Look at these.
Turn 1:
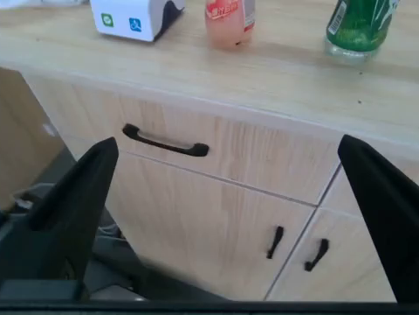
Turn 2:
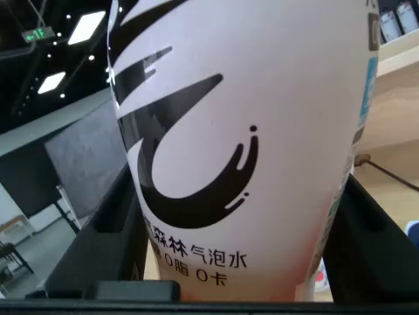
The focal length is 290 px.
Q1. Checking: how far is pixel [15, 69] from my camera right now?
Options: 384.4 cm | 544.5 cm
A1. 384.4 cm

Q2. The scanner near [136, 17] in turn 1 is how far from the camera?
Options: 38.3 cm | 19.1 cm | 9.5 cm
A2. 38.3 cm

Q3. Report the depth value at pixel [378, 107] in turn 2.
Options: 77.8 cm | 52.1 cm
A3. 52.1 cm

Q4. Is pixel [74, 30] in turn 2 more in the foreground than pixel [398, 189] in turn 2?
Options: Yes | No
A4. No

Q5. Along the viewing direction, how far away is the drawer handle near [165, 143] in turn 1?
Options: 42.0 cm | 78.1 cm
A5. 42.0 cm

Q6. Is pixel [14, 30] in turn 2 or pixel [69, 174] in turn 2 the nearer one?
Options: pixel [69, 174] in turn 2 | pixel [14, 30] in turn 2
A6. pixel [69, 174] in turn 2

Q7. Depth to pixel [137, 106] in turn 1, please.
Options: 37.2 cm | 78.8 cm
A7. 37.2 cm

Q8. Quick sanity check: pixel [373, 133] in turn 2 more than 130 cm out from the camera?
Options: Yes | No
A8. No

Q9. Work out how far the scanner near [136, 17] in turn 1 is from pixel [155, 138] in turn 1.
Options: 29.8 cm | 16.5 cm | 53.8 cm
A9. 16.5 cm

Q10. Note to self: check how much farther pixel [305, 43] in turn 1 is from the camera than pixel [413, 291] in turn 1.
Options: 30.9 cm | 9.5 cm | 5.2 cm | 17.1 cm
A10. 30.9 cm

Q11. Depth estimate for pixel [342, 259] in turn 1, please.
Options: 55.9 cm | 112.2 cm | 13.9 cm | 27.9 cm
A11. 55.9 cm

